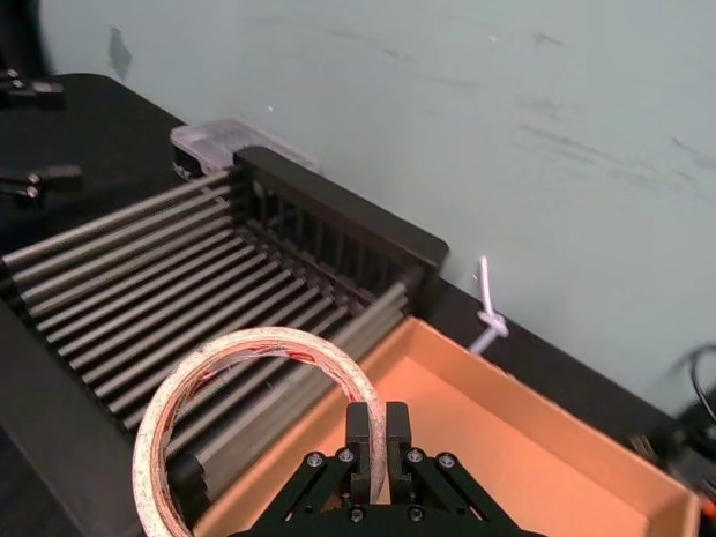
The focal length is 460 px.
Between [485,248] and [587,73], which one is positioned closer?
[587,73]

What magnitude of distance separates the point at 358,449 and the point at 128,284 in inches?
11.34

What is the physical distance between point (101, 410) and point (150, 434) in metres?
0.052

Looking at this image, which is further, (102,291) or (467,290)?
(467,290)

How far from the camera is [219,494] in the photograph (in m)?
0.225

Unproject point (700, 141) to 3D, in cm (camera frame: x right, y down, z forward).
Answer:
(20.9, -7.8, 27.5)

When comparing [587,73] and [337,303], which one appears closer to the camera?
[587,73]

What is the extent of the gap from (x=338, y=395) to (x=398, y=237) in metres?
0.122

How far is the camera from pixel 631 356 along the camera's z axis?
1.177ft

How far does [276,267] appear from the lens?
41.2 cm

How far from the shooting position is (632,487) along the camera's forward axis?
11.00 inches

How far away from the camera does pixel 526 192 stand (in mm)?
363

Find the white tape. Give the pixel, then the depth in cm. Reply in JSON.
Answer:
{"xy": [209, 366], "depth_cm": 18.5}

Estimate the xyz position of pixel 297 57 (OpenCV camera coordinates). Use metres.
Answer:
(-0.062, -0.216, 0.467)

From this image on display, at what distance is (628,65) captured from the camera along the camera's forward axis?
28.3 centimetres

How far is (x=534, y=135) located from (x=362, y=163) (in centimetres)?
18.1

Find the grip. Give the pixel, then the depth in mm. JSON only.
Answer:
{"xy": [378, 435], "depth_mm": 176}

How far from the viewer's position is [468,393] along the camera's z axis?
1.100ft

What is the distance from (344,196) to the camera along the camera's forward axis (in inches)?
14.58
